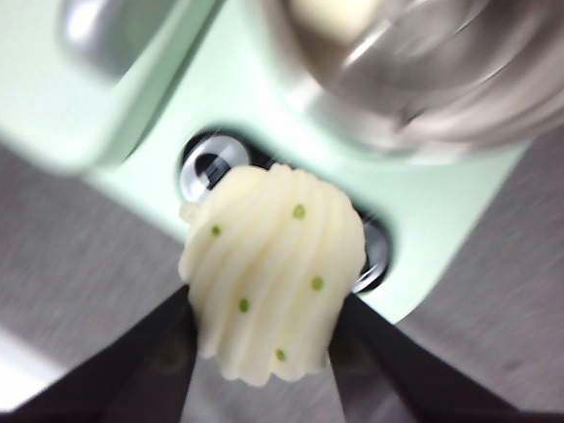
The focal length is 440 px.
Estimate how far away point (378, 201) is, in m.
0.241
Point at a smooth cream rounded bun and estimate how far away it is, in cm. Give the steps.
Position in the image: (273, 258)
Opposite edges: (267, 172), (278, 375)
Apparent size = √((278 - 267)² + (375 - 172)²) = 203 px
True size ≈ 4.9 cm
Distance = focal length · true size / apparent size = 440 · 4.9 / 203 = 10.6 cm
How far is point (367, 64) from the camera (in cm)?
18.4
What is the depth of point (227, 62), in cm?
24.2
